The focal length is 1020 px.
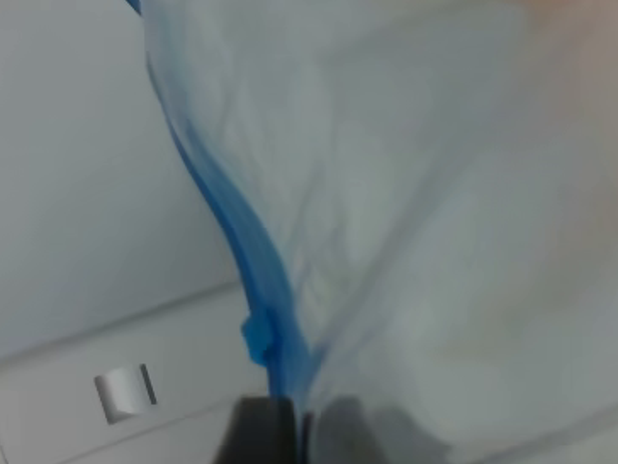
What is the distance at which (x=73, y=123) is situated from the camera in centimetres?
75.9

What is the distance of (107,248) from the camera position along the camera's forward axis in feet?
2.62

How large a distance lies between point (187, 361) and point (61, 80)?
0.55m

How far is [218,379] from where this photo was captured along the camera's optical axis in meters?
1.24

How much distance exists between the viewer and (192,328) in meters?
1.21

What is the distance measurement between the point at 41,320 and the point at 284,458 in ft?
2.42

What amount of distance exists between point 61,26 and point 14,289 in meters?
0.21

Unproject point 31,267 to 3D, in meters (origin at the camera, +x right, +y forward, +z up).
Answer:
(-0.216, 0.788, -0.028)

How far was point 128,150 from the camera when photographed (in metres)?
0.78

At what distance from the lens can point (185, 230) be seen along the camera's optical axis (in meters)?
0.81

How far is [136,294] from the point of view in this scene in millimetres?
821

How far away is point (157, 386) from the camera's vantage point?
1.22 m

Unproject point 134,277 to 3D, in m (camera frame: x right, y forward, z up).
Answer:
(-0.140, 0.815, -0.037)

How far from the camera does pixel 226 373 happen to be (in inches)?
48.85

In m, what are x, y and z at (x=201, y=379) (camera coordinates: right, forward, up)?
(-0.130, 1.237, -0.179)
